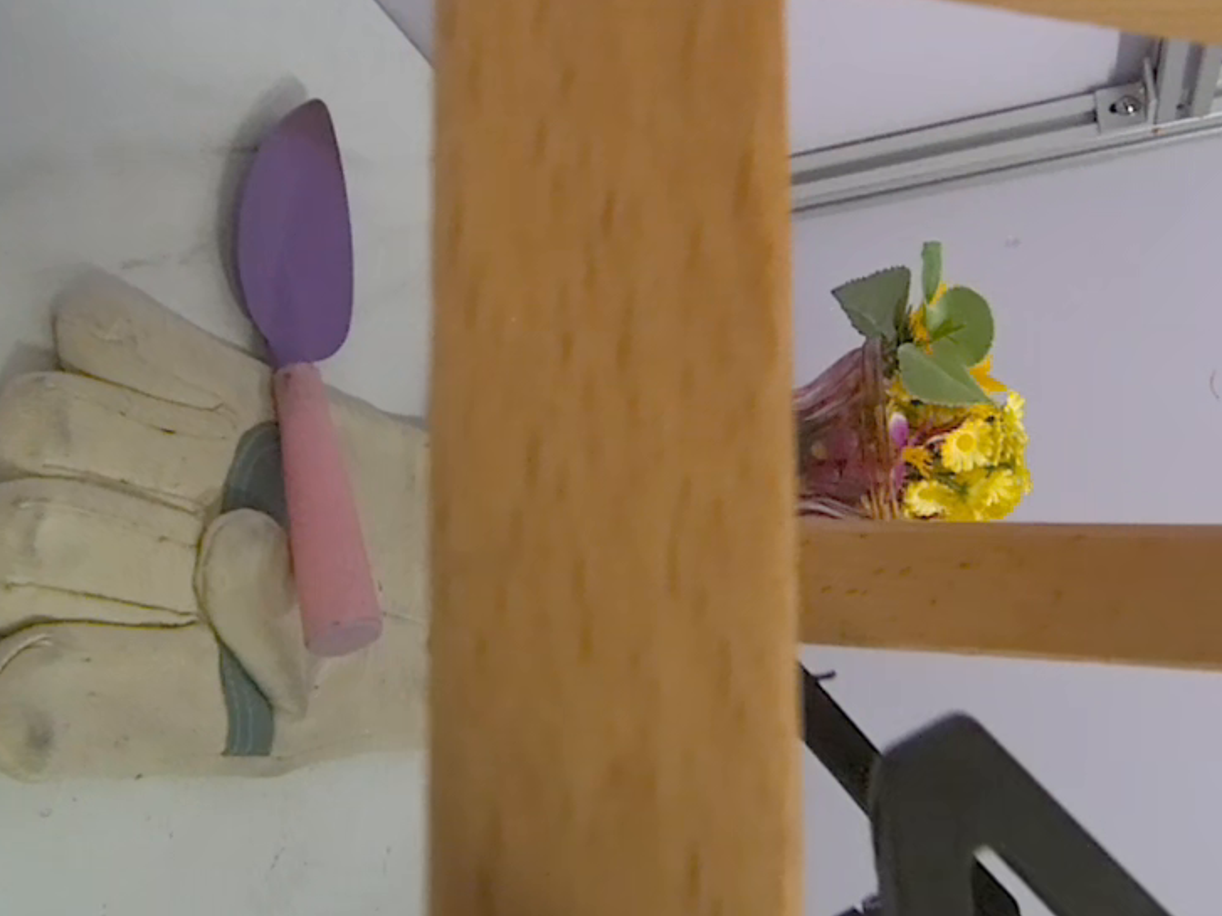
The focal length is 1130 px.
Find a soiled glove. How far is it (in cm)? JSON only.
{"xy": [147, 666], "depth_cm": 33.5}
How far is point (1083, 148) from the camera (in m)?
0.684
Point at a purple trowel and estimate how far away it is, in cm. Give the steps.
Location: (293, 226)
Edge pixels: (282, 120), (324, 655)
Span in pixels = √((324 − 282)² + (655 − 120)²) = 537 px
Actual span ≈ 20.2 cm
Distance from the camera = focal length × actual span ÷ span in pixels = 1130 × 20.2 ÷ 537 = 42.5 cm
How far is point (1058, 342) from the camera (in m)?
0.677
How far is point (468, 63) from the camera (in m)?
0.074
